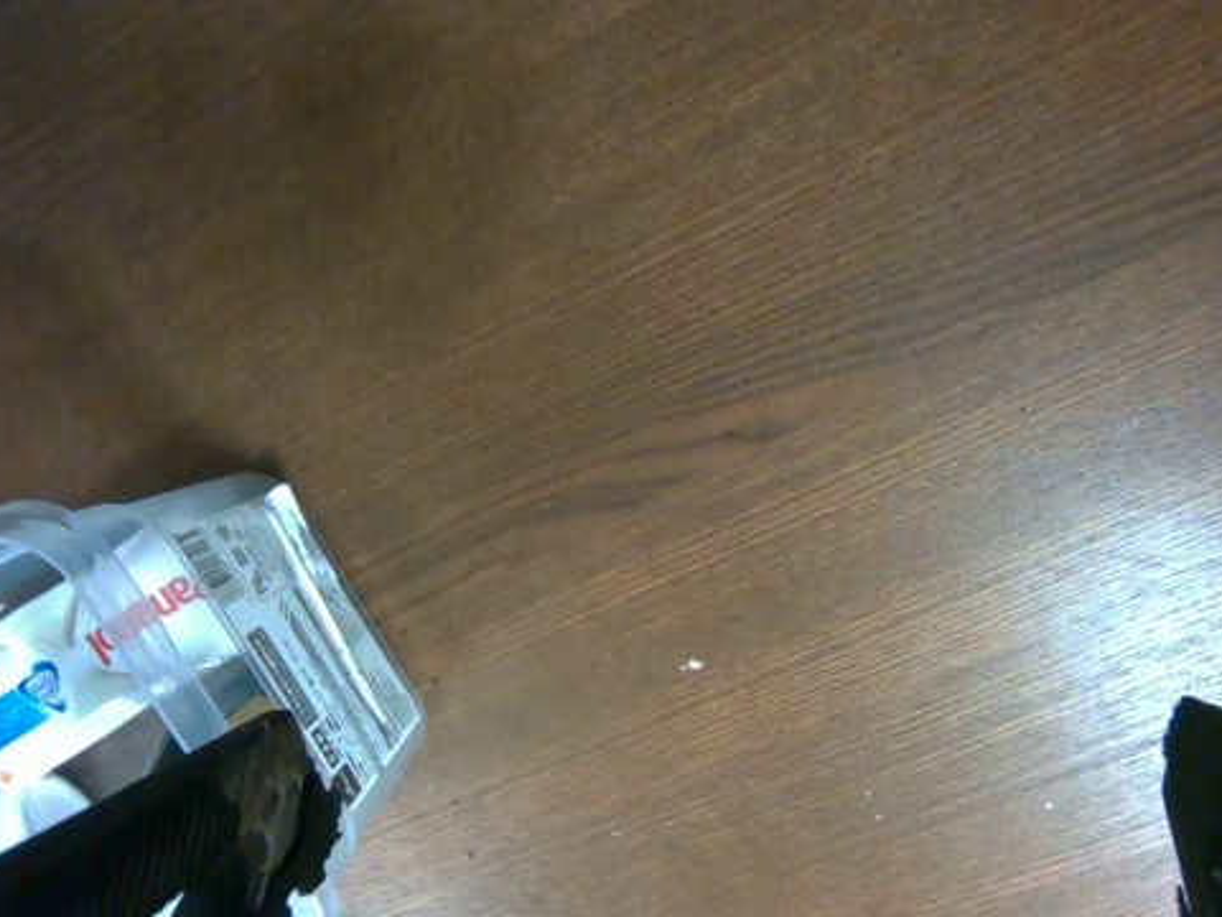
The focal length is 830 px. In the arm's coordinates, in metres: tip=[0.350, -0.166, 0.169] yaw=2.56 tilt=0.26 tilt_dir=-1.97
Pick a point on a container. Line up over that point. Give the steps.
Container: at (115, 625)
Where the gripper would land: (733, 467)
Offset right in the picture: about -0.139 m
Offset up in the picture: about -0.021 m
Picture right, in the arm's axes = (cos(yaw), sin(yaw)) = (cos(2.56), sin(2.56)) = (-0.836, 0.549)
Picture up, in the arm's axes = (-sin(yaw), cos(yaw)) = (-0.549, -0.836)
Move = offset right * picture right + offset up * picture up = -0.139 * (-0.836, 0.549) + (-0.021) * (-0.549, -0.836) = (0.128, -0.059) m
New position = tip + move = (0.350, -0.166) + (0.128, -0.059) = (0.478, -0.225) m
Distance to move = sqrt(0.128^2 + (-0.059)^2) = 0.141 m
Already lined up (within 0.02 m)? 0.141 >= 0.02, so no
